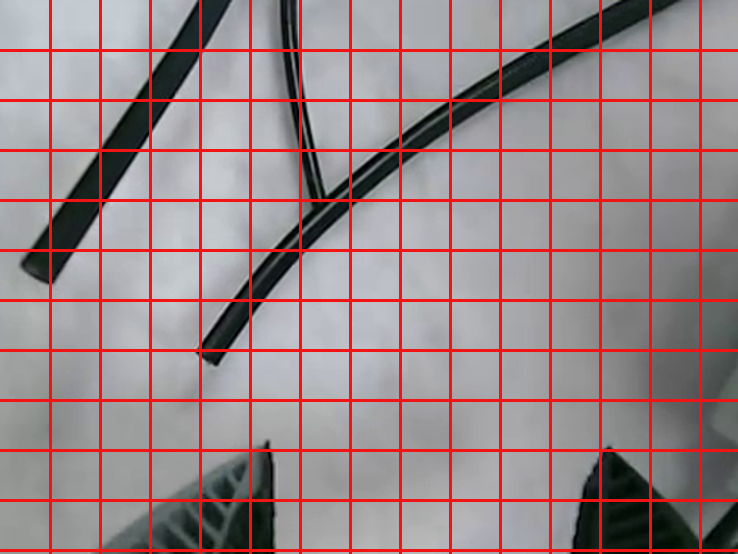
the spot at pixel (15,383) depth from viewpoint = 170mm.
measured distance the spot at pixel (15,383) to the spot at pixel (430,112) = 104mm.
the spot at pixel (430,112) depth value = 165mm.
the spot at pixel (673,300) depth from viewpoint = 153mm.
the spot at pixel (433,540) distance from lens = 153mm.
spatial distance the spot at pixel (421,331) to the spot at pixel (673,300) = 46mm.
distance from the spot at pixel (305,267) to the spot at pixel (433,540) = 59mm.
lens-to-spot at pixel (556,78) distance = 162mm.
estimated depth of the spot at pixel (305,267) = 164mm.
